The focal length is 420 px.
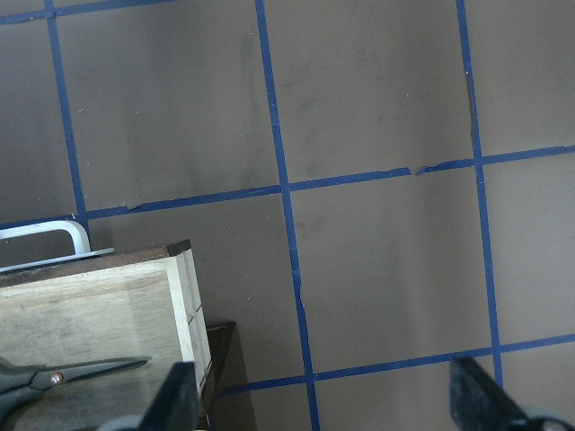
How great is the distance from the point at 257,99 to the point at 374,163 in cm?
16.0

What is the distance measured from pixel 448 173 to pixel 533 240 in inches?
5.37

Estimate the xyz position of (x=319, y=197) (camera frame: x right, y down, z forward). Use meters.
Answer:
(0.037, -0.024, 0.505)

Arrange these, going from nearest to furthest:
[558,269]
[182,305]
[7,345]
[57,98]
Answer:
[182,305]
[7,345]
[57,98]
[558,269]

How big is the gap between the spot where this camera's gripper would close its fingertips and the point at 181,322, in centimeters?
22.1

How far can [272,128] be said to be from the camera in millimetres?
497

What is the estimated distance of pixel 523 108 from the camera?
1.659 feet

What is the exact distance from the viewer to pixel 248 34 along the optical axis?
1.604 ft

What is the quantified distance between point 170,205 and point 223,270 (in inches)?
3.99

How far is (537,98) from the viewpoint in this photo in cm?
50.5

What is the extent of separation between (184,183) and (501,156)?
15.20 inches

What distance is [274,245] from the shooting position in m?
0.51

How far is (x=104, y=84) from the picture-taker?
488 millimetres

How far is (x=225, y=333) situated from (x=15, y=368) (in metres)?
0.20

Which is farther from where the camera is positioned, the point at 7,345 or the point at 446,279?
the point at 446,279

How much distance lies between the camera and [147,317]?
0.38 meters

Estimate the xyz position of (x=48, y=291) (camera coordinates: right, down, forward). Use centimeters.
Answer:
(-21.6, 6.7, 37.6)

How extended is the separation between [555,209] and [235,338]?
42.7 centimetres

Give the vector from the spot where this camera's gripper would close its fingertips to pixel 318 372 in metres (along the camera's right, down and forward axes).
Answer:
(0.025, 0.136, 0.359)

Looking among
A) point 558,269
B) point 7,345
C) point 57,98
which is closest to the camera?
point 7,345

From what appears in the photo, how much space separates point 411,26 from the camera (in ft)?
1.62

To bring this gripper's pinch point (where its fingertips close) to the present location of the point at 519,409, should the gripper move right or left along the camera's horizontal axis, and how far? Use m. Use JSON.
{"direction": "right", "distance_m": 0.050}

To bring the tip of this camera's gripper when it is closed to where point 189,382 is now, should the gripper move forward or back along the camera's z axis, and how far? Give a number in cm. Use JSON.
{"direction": "back", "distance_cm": 2.5}

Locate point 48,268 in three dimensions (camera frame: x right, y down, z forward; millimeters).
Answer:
(-215, 47, 374)

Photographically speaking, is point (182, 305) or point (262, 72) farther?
point (262, 72)

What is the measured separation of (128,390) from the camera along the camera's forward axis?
0.38m

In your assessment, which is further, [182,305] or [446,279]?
[446,279]
